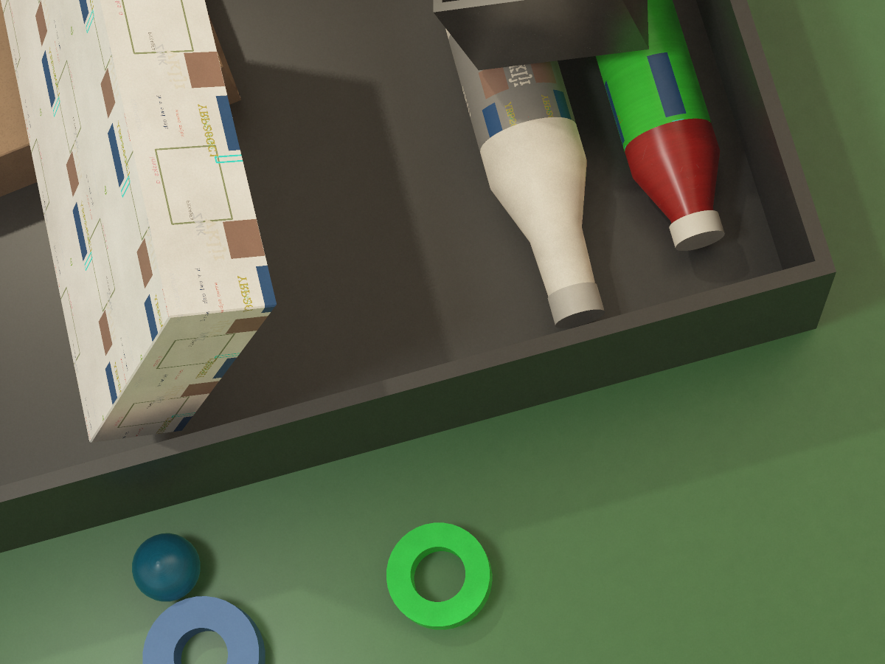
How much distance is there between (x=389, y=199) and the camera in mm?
1173

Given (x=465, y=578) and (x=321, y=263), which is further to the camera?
(x=321, y=263)

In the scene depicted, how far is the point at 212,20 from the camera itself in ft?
3.989

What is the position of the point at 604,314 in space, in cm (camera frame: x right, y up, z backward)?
(9.7, 1.0, -114.1)

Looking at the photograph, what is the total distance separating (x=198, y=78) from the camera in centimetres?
95.2

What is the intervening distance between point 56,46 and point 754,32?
383 mm

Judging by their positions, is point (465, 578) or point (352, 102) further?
point (352, 102)

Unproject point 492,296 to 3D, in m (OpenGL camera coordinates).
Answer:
(0.030, 0.022, -1.151)

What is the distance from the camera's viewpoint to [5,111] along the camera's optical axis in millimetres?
1154

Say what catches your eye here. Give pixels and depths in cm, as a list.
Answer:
- ball (166,567): 109.3 cm

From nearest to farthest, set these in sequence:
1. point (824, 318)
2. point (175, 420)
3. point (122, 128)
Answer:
point (122, 128), point (175, 420), point (824, 318)

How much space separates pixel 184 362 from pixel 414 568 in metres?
0.221

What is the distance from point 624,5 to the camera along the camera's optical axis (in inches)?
40.80

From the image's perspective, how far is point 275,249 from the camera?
3.848 ft

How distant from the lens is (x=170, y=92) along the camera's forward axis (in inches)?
37.16

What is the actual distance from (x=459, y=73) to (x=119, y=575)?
1.193 feet

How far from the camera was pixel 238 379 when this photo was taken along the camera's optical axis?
3.787 feet

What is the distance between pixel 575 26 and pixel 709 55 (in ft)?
0.476
